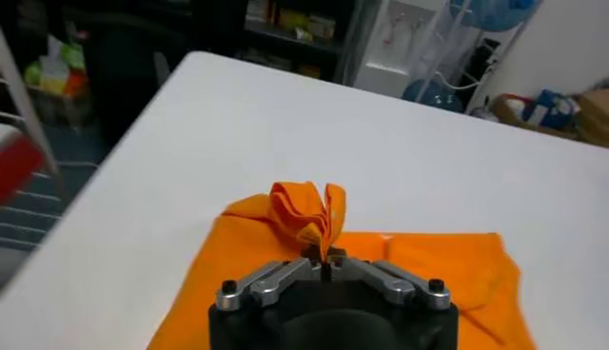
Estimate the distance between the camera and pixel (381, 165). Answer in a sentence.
Pixel (381, 165) sits about 47.3 centimeters away.
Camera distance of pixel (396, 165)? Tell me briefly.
Somewhere near 48.4 centimeters.
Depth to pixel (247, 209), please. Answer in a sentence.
The camera is 31.2 centimeters from pixel (247, 209).
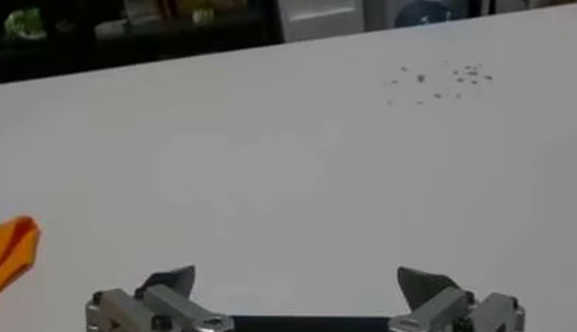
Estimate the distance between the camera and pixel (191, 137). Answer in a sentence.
Pixel (191, 137) sits about 49.0 centimeters away.
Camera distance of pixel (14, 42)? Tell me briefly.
Somewhere near 182.6 centimeters.
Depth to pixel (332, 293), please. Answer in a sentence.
The camera is 30.6 centimeters from pixel (332, 293).
